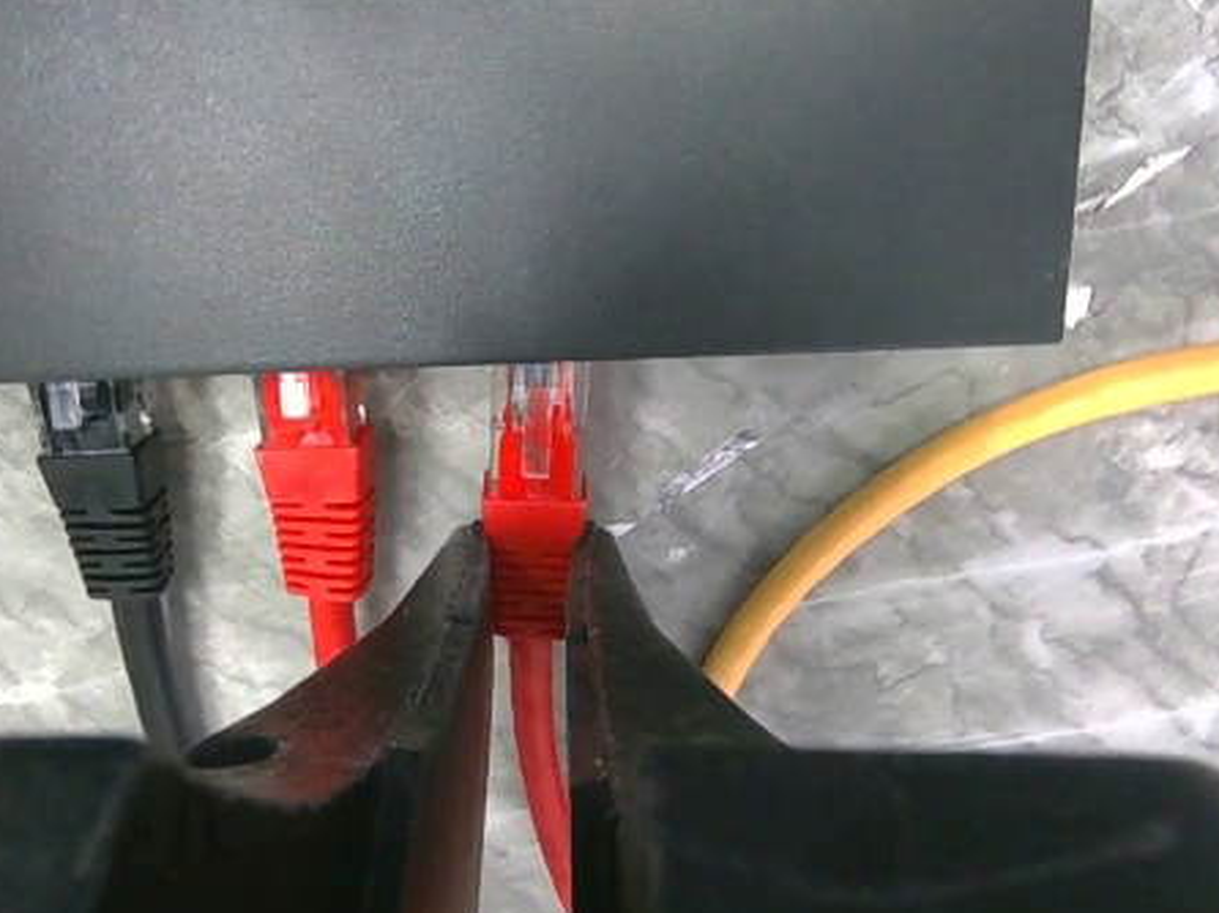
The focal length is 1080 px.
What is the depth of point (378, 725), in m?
0.079
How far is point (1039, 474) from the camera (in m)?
0.145
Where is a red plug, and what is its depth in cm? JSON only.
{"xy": [315, 455], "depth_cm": 13.2}
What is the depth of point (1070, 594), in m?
0.150
